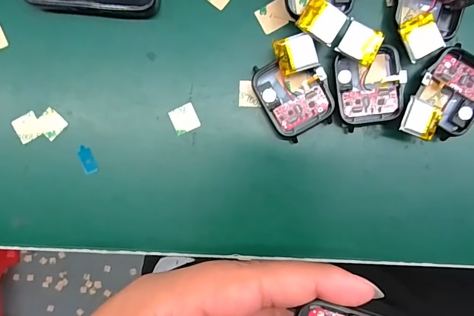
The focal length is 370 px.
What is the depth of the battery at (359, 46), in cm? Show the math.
Edges: (344, 33), (378, 52)
Physical span ~ 2.1 cm
Span in the image = sqrt((378 - 344)**2 + (52 - 33)**2) = 39 px
Distance from the camera = focal length * physical span / span in the image = 370 * 2.1 / 39 = 19.9 cm
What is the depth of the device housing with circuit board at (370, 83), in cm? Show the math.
Edges: (381, 45), (381, 122)
Physical span ~ 4.4 cm
Span in the image = 122 - 45 = 77 px
Distance from the camera = focal length * physical span / span in the image = 370 * 4.4 / 77 = 21.1 cm
